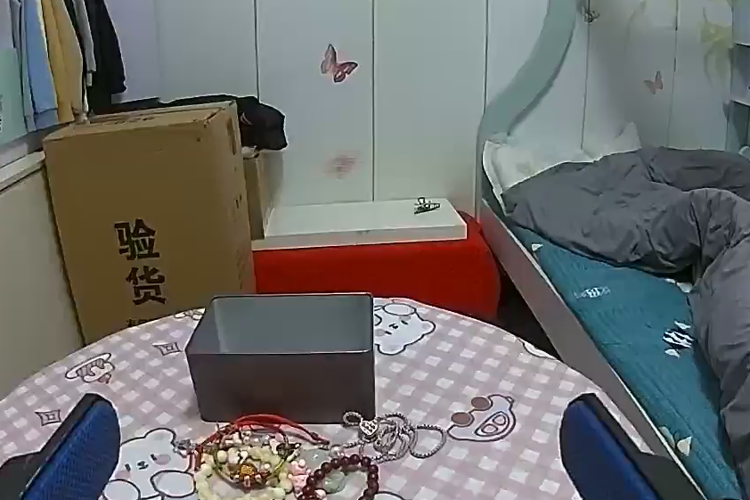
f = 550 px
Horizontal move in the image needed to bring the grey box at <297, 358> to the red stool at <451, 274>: right.
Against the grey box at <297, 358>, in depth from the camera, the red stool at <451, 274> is farther.
